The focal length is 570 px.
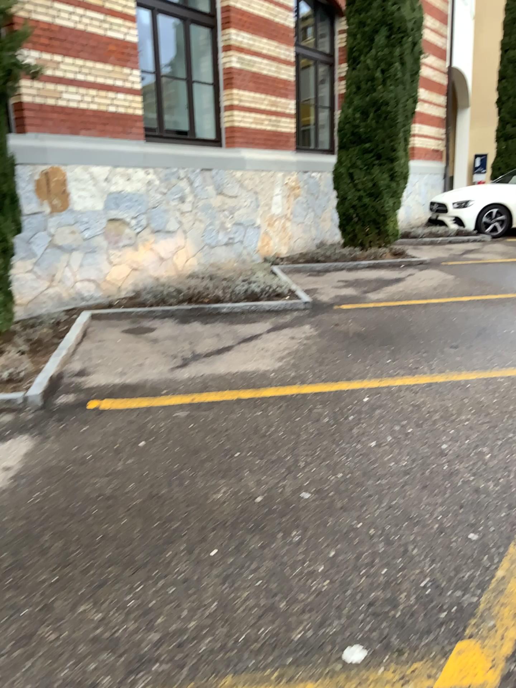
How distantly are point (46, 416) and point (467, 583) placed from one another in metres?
2.56

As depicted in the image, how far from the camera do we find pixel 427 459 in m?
2.84

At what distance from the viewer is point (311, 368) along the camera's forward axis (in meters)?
4.22

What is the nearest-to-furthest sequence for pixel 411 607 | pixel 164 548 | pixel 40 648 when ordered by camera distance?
pixel 40 648 < pixel 411 607 < pixel 164 548

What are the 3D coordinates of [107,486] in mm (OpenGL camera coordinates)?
(-703, -706, -2691)

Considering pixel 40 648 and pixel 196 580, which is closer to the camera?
pixel 40 648

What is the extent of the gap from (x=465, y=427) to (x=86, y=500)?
2006 mm

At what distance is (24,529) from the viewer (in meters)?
2.38

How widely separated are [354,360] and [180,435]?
65.6 inches

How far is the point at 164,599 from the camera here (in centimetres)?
196

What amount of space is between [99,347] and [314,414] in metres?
2.10

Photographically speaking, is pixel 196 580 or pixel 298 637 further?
pixel 196 580

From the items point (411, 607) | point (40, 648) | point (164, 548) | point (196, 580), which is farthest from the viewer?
point (164, 548)

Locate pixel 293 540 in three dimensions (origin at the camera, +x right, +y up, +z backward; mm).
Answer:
(142, -804, -2256)

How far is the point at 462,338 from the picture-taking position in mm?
4699

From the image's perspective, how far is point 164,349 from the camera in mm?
4699

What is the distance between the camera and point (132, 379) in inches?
161

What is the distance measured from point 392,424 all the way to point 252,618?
1629 mm

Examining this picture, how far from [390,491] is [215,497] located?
788 mm

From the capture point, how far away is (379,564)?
82.8 inches

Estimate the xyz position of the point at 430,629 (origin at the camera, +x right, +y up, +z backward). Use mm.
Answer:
(544, -918, -1796)

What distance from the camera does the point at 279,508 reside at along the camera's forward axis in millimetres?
2479
